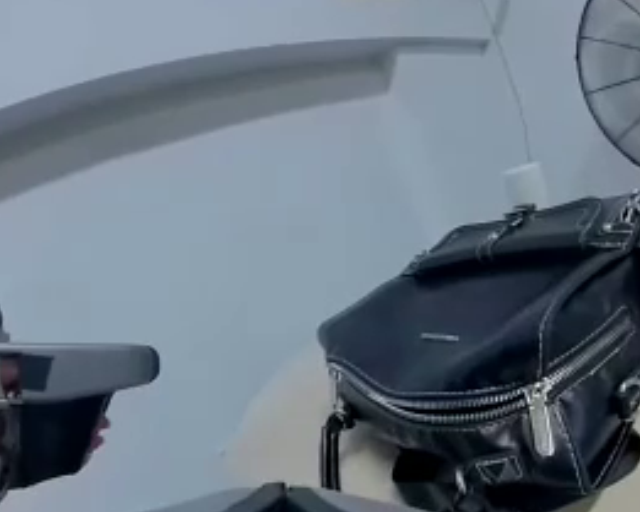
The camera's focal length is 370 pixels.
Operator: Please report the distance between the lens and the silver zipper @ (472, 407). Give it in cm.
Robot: 18.8cm
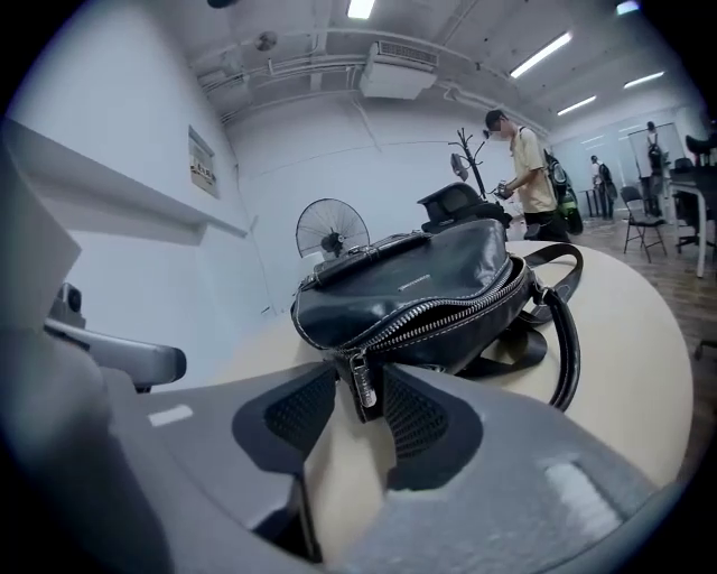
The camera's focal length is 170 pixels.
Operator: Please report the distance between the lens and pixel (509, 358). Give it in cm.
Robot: 11.0cm
